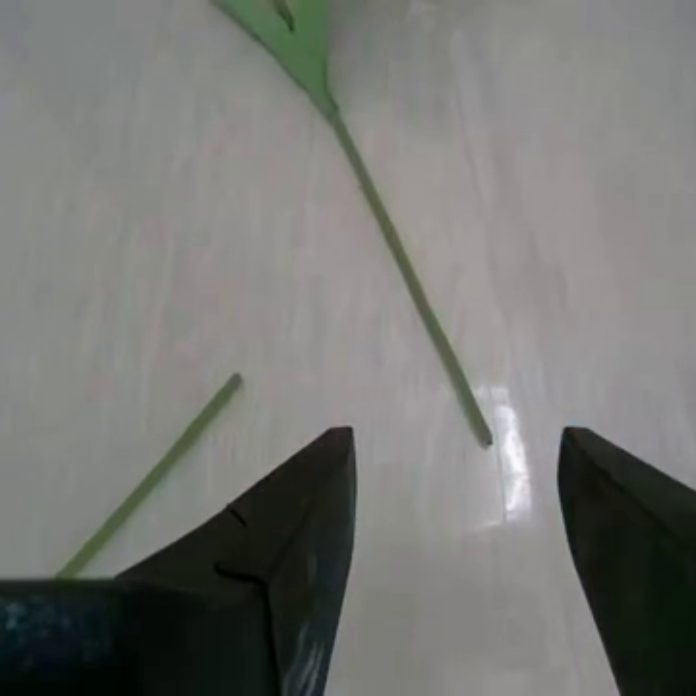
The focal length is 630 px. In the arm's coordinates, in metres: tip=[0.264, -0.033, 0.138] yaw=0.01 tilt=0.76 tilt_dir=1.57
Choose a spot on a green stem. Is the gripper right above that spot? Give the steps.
Green stem: at (93, 544)
Going straight down, the gripper lands at: (425, 544)
Offset right in the picture ≈ -0.127 m
Offset up in the picture ≈ -0.001 m
Picture right, in the arm's axes = (cos(yaw), sin(yaw)) = (cos(0.01), sin(0.01)) = (1.000, 0.010)
Picture up, in the arm's axes = (-sin(yaw), cos(yaw)) = (-0.010, 1.000)
Move = offset right * picture right + offset up * picture up = -0.127 * (1.000, 0.010) + (-0.001) * (-0.010, 1.000) = (-0.127, -0.002) m
Target = tip + move = (0.264, -0.033) + (-0.127, -0.002) = (0.137, -0.035) m
Distance to move = sqrt((-0.127)^2 + (-0.002)^2) = 0.127 m
Lined up (within 0.02 m)? 0.127 >= 0.02, so no
